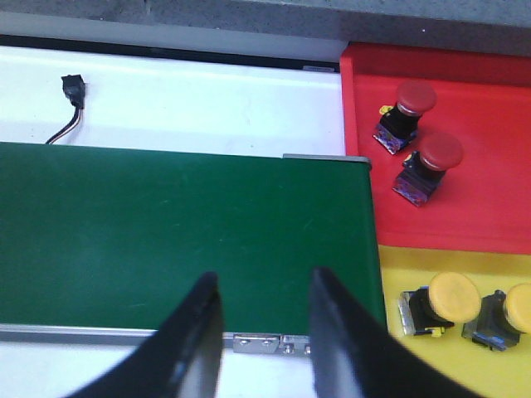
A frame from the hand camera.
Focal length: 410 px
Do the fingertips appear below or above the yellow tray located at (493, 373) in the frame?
Above.
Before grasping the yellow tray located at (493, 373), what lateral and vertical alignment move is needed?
18.8 cm to the right, 19.3 cm down.
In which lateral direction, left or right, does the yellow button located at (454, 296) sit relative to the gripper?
Right.
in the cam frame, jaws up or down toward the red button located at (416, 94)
Up.
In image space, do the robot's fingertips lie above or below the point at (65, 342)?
Above.
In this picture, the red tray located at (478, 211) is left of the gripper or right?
Right.
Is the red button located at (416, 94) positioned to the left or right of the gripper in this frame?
Right.
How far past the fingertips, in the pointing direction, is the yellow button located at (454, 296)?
15.5 cm.
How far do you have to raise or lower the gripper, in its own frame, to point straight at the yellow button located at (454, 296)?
10.6 cm down.
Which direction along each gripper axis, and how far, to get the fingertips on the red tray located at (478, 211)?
21.2 cm to the right, 9.6 cm down, 28.6 cm forward.
